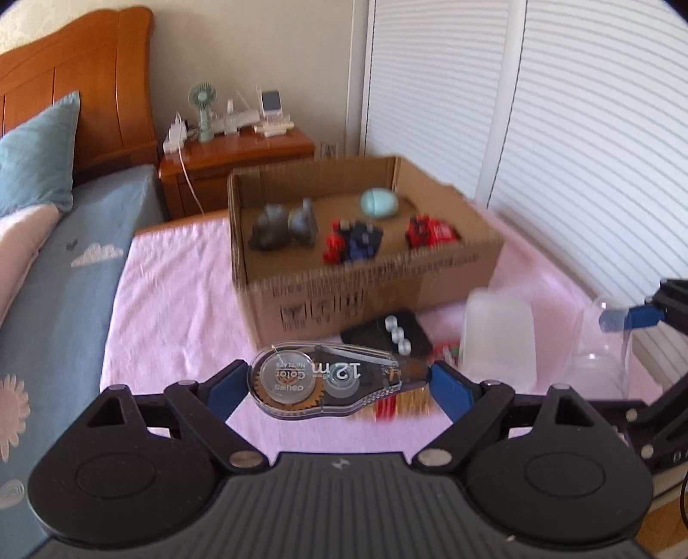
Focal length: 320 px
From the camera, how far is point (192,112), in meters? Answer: 0.970 meters
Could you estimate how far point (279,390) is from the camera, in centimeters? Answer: 13.5 centimeters
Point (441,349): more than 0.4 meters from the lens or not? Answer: no
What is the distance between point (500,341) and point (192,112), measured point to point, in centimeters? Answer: 122.8 centimeters
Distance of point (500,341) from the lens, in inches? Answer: 8.8 inches
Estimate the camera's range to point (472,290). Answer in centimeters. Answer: 31.4 centimeters
